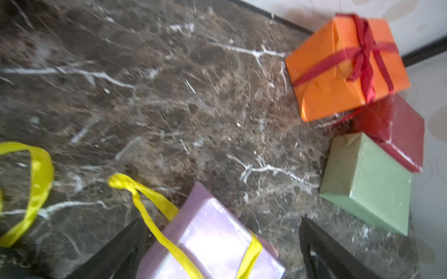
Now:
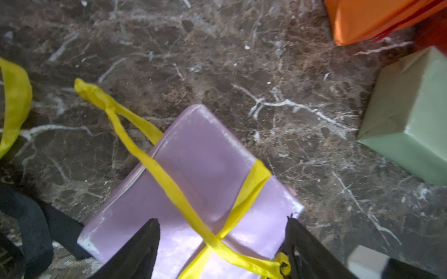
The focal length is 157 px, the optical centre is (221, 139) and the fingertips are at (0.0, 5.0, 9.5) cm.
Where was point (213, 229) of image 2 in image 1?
out of view
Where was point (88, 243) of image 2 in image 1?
out of view
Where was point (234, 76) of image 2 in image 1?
[229, 148]
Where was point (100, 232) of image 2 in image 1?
out of view
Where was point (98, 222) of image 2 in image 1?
out of view
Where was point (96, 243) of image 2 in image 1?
out of view
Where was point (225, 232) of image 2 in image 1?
out of view
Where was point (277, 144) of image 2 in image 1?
[262, 202]
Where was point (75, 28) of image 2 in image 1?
[97, 113]
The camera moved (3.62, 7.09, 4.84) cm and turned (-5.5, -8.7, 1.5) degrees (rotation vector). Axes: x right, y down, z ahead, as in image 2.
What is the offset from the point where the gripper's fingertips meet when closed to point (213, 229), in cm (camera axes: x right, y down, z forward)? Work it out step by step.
In image 1: out of view, so can't triangulate
Estimated depth ≈ 12.4 cm
Right of the camera ≈ -0.6 cm
Down from the camera ≈ 6.7 cm
Offset = (right, down, depth) − fingertips = (-0.6, 6.7, 12.4) − (0.0, 5.0, 9.5) = (-0.6, 1.7, 2.9) cm
Is that point where the fingertips would close? no
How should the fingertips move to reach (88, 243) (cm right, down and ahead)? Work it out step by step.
In image 1: out of view, so can't triangulate
Estimated depth ≈ 10.9 cm
Right of the camera ≈ -9.3 cm
Down from the camera ≈ 6.8 cm
Offset = (right, down, depth) − fingertips = (-9.3, 6.8, 10.9) − (0.0, 5.0, 9.5) = (-9.3, 1.8, 1.4) cm
Is that point where the fingertips would close? no
